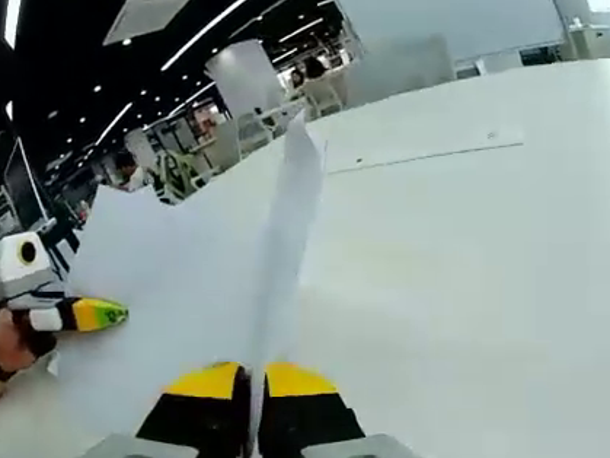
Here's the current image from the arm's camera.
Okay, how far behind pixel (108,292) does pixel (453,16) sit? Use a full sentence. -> Depth-wise, pixel (453,16) exceeds pixel (108,292) by 24.1 in.
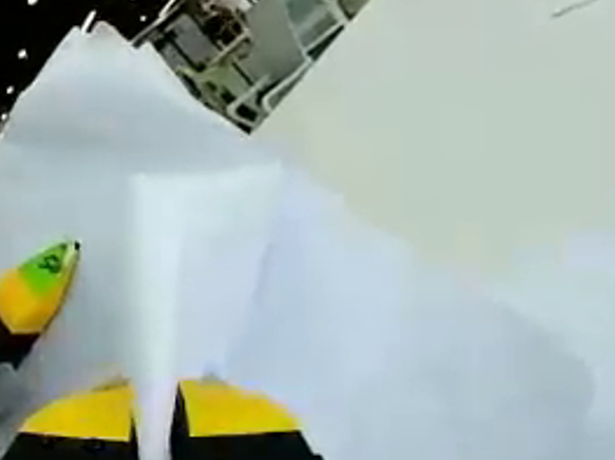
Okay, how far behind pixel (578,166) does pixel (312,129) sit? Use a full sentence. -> Depth-wise, pixel (312,129) exceeds pixel (578,166) by 12.1 in.
